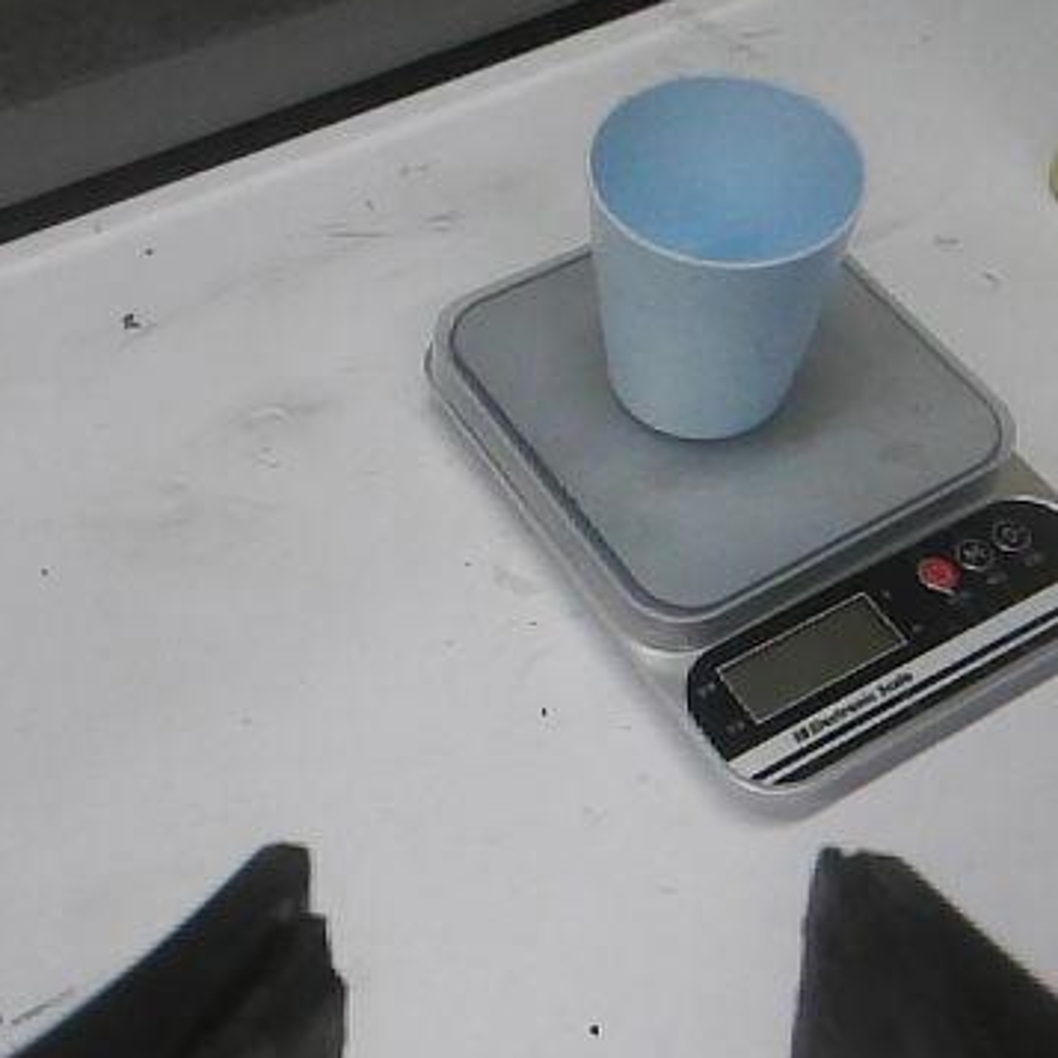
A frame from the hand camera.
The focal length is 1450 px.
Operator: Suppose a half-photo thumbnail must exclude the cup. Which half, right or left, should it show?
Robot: left
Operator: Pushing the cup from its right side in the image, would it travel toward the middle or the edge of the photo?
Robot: the middle
